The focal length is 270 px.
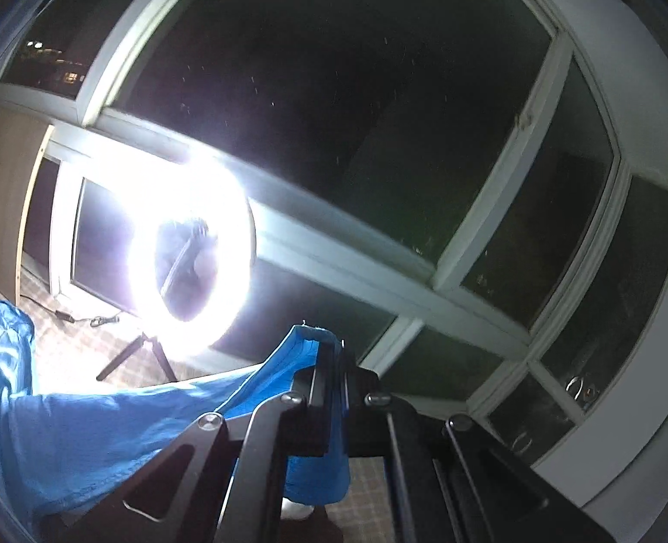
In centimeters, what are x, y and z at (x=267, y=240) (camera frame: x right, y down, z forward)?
(-12.4, -5.7, 48.2)

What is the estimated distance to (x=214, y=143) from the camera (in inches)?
17.11

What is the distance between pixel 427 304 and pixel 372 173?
0.346 m

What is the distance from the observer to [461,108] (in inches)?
19.02

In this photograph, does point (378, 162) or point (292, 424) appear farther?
point (378, 162)

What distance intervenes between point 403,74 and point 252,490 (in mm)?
625

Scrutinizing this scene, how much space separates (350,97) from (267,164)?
0.213 metres

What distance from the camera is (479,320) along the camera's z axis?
0.729 metres

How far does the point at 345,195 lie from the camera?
538mm

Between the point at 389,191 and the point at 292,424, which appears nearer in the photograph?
the point at 292,424

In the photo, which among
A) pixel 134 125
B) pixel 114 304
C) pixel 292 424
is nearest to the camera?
pixel 292 424

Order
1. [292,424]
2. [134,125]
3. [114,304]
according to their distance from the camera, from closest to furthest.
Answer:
[292,424], [134,125], [114,304]

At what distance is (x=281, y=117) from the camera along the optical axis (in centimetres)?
44.0

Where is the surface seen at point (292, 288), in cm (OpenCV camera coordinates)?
(-9.5, 3.8, 60.4)

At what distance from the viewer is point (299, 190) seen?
0.507m

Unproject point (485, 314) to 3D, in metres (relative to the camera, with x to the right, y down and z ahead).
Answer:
(0.482, 0.134, 0.743)

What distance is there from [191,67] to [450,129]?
0.573m

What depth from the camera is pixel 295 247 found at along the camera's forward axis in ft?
1.634

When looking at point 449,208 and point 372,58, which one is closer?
point 372,58

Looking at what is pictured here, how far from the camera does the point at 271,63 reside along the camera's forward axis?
1.247 feet

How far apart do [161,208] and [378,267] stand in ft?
1.399

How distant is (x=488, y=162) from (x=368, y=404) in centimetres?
69.8

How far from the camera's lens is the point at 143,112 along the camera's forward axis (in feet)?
1.192
